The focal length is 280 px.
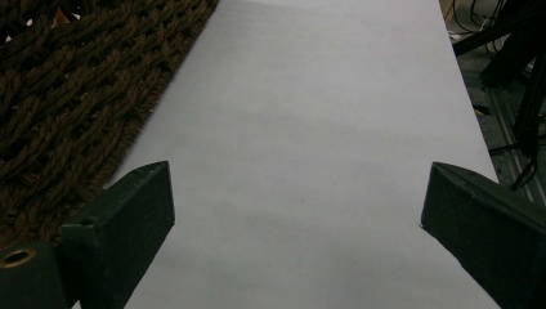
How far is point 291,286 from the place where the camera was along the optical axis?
0.478ft

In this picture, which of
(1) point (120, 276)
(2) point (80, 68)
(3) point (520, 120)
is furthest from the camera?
(3) point (520, 120)

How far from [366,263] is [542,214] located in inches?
4.15

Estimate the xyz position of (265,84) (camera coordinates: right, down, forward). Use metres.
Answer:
(-0.006, -0.059, 0.235)

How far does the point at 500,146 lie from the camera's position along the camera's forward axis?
3.514 ft

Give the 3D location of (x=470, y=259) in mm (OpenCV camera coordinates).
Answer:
(52, 28, 73)

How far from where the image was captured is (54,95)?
130 millimetres

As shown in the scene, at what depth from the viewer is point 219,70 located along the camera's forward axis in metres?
0.243

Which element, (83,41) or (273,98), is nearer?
(83,41)

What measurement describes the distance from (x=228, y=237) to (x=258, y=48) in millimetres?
181

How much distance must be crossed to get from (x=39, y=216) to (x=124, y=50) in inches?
4.15

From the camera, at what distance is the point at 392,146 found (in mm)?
203

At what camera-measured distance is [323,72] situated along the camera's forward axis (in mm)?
247

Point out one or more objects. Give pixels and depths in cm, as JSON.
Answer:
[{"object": "basket wall", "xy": [65, 83], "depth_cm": 13.5}]

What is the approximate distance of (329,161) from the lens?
0.193 metres

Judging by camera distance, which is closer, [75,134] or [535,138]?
[75,134]

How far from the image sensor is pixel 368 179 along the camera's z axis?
186 millimetres

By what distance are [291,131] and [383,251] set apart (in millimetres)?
99
